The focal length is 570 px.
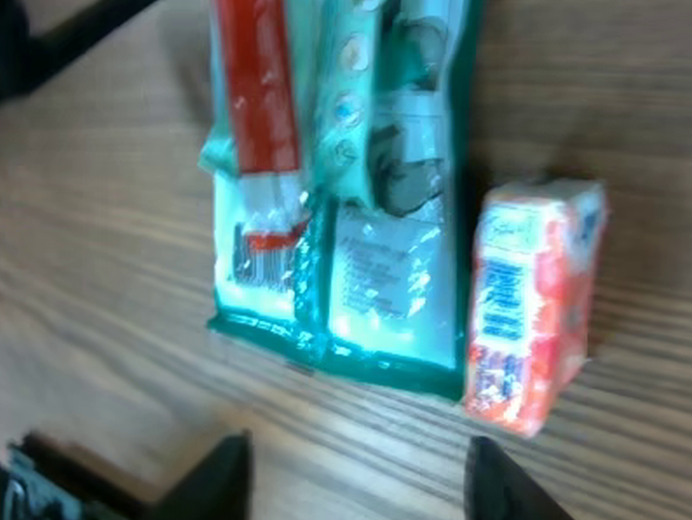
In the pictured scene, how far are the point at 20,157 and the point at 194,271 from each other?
17.7 centimetres

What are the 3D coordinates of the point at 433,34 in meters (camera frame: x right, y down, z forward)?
(0.030, -0.076, 0.189)

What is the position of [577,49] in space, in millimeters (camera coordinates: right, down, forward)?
(78, -70, 186)

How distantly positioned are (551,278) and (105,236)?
0.294 metres

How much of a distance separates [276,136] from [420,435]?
5.87 inches

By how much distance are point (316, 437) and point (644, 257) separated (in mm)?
185

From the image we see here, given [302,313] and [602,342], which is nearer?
[602,342]

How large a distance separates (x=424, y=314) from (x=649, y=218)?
0.286 feet

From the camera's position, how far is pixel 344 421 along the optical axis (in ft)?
0.936

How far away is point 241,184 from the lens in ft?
0.722

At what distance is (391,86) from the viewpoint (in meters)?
0.204

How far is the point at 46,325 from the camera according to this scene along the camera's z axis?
43.2cm

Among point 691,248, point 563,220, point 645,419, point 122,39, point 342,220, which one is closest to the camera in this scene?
point 563,220

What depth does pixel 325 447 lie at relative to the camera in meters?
0.297

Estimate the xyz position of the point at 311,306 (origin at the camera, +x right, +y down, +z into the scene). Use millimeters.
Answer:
(-16, 21, 259)

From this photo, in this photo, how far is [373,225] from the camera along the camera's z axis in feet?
0.753

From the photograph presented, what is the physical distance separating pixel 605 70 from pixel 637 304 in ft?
0.264

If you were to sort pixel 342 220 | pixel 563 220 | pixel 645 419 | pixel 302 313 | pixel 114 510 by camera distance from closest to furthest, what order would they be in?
pixel 563 220, pixel 645 419, pixel 342 220, pixel 302 313, pixel 114 510

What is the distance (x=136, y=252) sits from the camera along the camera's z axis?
0.347m

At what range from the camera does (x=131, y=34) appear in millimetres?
304

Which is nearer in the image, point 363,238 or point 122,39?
point 363,238

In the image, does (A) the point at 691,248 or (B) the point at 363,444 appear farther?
(B) the point at 363,444

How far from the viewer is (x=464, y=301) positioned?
0.705 ft
